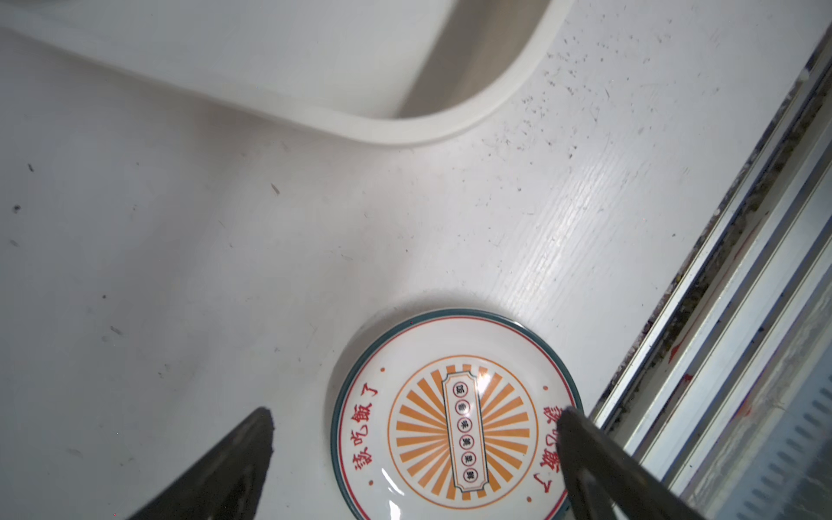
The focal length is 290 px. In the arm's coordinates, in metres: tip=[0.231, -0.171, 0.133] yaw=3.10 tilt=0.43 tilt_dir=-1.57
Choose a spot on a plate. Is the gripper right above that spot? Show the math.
Plate: at (455, 396)
Going straight down, the gripper lands at: (414, 325)
Gap right in the image ≈ 0.029 m
Gap up in the image ≈ -0.053 m
Image right, in the arm's axes = (cos(yaw), sin(yaw)) = (cos(3.10), sin(3.10)) = (-0.999, 0.042)
Image up, in the arm's axes = (-sin(yaw), cos(yaw)) = (-0.042, -0.999)
Move = gap right · image right + gap up · image up = 0.029 · (-0.999, 0.042) + (-0.053) · (-0.042, -0.999) = (-0.027, 0.054) m
Goal = tip + move = (0.231, -0.171) + (-0.027, 0.054) = (0.204, -0.117) m
Length of the move = √((-0.027)² + 0.054²) = 0.060 m
Lined up (within 0.02 m)? 0.060 ≥ 0.02, so no
